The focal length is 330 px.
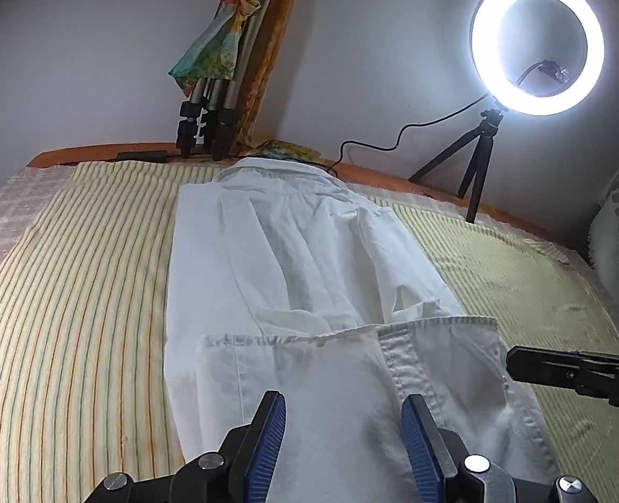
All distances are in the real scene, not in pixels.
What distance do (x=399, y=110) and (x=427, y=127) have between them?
0.205 ft

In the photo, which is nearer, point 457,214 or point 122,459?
point 122,459

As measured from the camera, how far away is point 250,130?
16.87 inches

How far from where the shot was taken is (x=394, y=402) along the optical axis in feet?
0.55

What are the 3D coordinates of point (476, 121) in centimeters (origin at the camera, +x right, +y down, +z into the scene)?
(28.1, -24.2, 49.5)

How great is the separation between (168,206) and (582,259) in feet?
3.07

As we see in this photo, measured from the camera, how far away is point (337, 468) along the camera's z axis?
14.4cm

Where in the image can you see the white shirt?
(314,317)

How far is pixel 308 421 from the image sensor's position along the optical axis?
16.2 cm

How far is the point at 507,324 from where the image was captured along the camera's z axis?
0.32 metres

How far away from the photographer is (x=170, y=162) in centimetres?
39.2

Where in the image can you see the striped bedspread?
[57,317]

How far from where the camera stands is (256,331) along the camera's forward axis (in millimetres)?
207

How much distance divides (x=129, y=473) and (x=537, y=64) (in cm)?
68.8

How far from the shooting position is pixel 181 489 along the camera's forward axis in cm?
6.0

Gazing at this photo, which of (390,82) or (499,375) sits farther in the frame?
(390,82)

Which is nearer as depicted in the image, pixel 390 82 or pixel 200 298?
pixel 200 298

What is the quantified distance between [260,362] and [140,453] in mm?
88

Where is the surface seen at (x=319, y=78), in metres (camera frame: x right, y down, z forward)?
(0.008, -0.256, 0.436)
